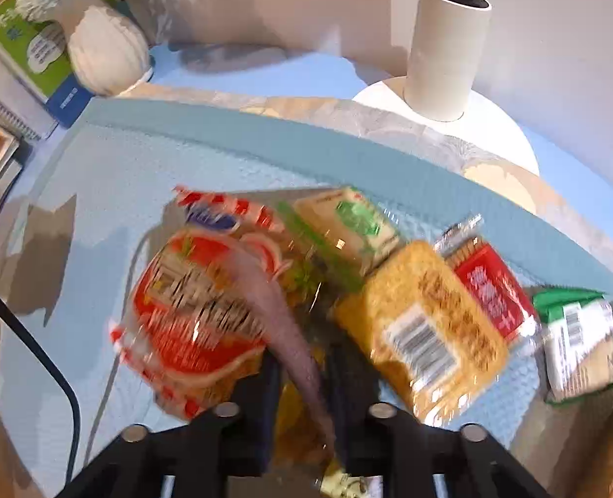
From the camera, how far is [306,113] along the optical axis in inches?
8.28

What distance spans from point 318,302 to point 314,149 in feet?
0.338

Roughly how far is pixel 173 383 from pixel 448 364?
0.121m

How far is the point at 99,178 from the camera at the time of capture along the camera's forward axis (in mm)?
224

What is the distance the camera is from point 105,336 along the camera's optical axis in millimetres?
169

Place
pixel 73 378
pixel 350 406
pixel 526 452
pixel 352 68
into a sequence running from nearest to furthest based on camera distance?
pixel 350 406 → pixel 526 452 → pixel 73 378 → pixel 352 68

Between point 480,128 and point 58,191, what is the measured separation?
0.390 metres

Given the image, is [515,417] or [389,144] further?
[389,144]

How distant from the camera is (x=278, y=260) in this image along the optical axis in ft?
0.426

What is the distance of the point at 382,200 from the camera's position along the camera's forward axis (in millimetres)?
167

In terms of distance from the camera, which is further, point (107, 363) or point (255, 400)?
point (107, 363)

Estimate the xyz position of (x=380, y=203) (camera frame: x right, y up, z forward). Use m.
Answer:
(0.042, 0.026, 0.167)

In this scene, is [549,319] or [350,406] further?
[549,319]

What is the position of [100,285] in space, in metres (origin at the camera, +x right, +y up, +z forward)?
(-0.152, -0.024, 0.184)

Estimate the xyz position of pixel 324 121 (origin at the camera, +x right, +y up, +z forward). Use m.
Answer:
(0.013, 0.090, 0.199)

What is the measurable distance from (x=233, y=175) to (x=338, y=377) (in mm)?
154

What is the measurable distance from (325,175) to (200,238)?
8.9 centimetres

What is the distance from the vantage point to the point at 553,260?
0.138 m

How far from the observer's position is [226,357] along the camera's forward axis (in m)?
0.116

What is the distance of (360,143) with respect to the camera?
0.178m

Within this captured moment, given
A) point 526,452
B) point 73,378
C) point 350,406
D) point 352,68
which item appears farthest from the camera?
point 352,68

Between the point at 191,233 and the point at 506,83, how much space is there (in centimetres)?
26.7

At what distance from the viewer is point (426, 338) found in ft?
0.379
